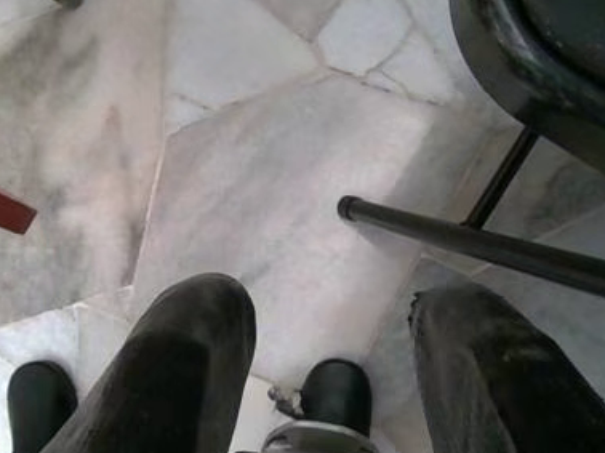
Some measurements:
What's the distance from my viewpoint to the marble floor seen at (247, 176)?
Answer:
67.3 cm.
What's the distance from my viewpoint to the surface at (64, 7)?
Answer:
71.3 cm.
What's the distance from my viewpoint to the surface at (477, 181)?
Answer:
65.4 cm.
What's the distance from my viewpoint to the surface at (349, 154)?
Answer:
66.8 cm.
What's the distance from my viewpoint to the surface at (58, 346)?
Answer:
66.4 cm.
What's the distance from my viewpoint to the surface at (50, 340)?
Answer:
66.5 cm.
